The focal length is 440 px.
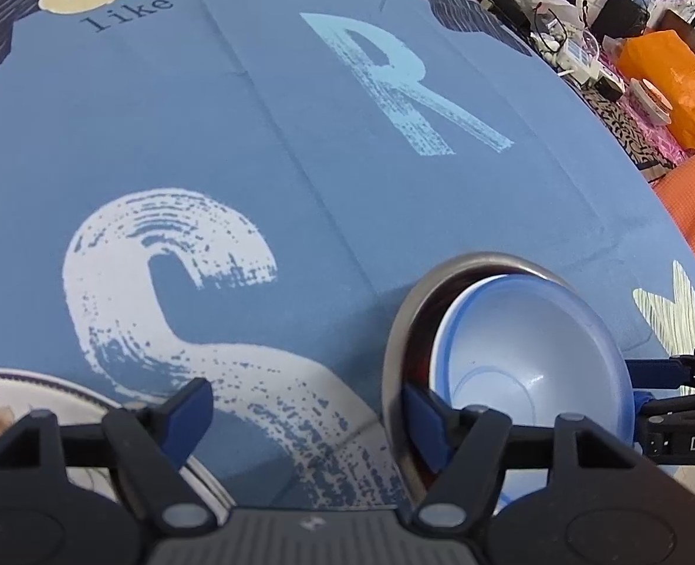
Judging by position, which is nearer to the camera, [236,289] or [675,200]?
[236,289]

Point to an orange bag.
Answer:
(672, 79)

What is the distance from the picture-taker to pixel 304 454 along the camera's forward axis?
0.18 m

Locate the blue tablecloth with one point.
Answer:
(243,125)

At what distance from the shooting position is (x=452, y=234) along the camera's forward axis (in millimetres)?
272

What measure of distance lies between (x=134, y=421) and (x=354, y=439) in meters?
0.12

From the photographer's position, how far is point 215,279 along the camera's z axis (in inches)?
7.99

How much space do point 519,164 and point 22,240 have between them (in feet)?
1.19

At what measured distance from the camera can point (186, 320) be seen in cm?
18.8

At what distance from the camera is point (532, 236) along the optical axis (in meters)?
0.30

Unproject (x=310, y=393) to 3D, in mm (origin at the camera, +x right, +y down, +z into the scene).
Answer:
(-16, 50, 191)

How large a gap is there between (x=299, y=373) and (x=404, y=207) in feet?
0.42

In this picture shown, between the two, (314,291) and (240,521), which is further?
(314,291)

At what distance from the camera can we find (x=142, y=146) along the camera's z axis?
8.96 inches

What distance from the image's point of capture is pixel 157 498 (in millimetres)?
61

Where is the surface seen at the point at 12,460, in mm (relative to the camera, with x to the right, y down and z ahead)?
(-69, 37, 65)

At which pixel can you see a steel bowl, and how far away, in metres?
[396, 337], 0.161 metres

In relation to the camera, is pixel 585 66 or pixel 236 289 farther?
pixel 585 66

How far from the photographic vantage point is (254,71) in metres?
0.29

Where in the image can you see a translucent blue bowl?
(531, 361)

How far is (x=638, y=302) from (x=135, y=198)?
383 millimetres
